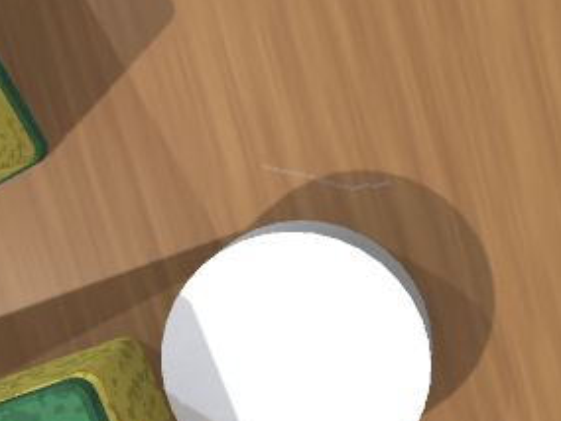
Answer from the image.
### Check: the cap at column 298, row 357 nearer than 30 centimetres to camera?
yes

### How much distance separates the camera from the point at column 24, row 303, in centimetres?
about 21.5 centimetres

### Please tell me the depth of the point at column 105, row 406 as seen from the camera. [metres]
about 0.186 metres

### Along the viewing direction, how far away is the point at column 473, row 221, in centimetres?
about 19.9 centimetres

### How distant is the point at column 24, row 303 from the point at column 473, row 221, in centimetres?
about 9.0 centimetres

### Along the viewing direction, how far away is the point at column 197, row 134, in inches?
about 8.1 inches

